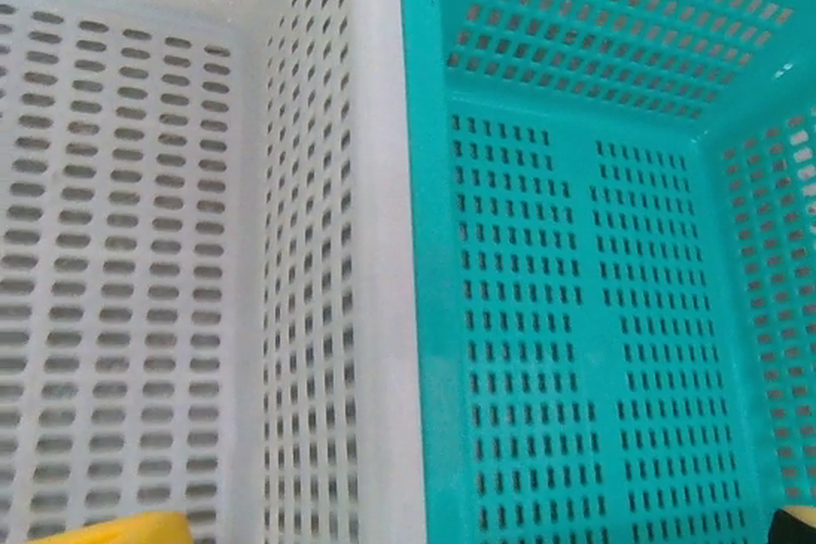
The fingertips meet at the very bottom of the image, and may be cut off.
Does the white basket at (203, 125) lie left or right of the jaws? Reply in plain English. The white basket at (203, 125)? left.
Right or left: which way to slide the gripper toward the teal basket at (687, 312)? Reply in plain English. Pretty sure it's right.
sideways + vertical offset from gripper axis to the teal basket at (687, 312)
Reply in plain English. The gripper should go 120 mm right and 69 mm down.
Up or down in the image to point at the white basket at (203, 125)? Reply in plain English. Needs to go up.
